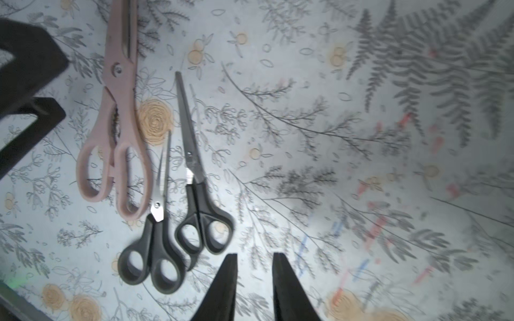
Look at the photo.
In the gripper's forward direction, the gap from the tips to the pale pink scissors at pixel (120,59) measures 11.2 centimetres.
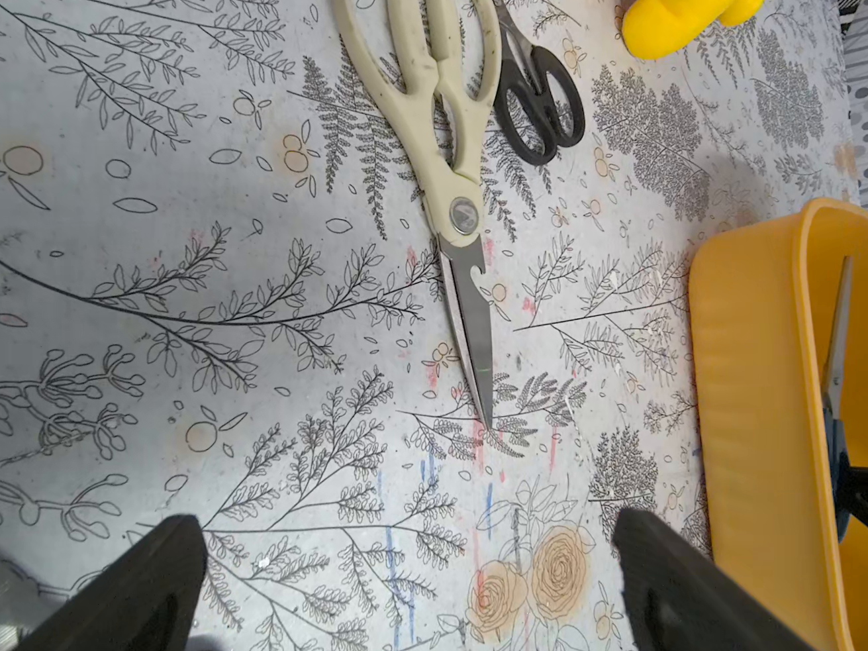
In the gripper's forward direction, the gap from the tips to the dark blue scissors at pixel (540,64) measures 19.0 centimetres.
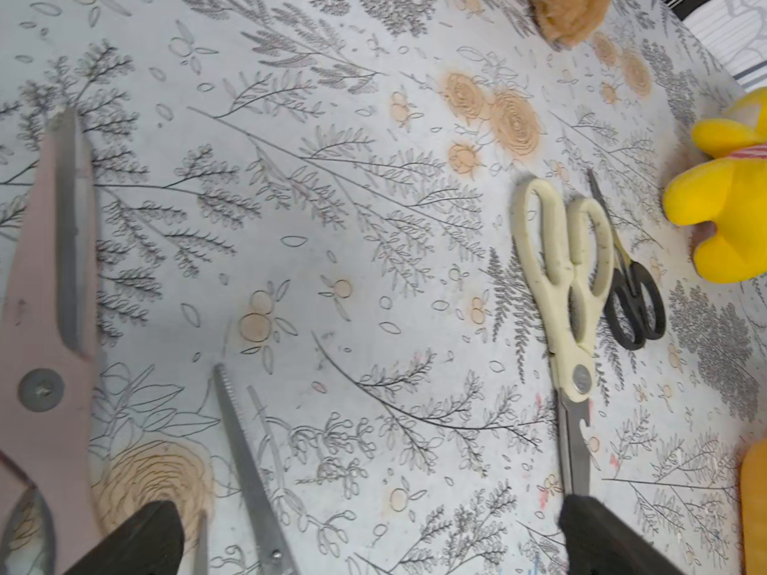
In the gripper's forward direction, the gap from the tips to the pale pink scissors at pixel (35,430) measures 2.8 centimetres.
